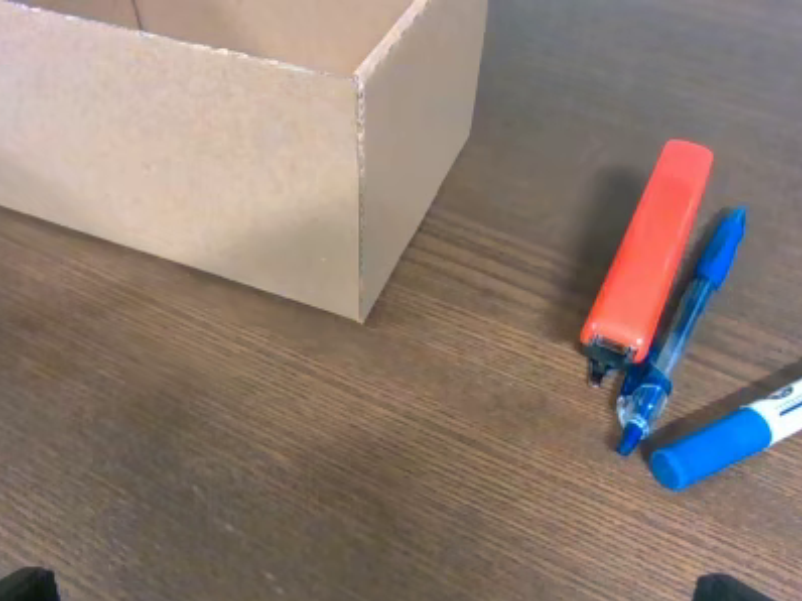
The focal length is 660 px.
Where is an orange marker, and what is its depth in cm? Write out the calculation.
Location: (621, 321)
Edges: (618, 253), (674, 275)
Size in the image = sqrt((674 - 618)^2 + (275 - 253)^2) = 60 px
Physical size: about 2.1 cm
Distance = focal length * physical size / size in the image = 660 * 2.1 / 60 = 23.1 cm
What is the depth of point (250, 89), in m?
0.198
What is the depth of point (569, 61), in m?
0.370
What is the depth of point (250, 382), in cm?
24.2
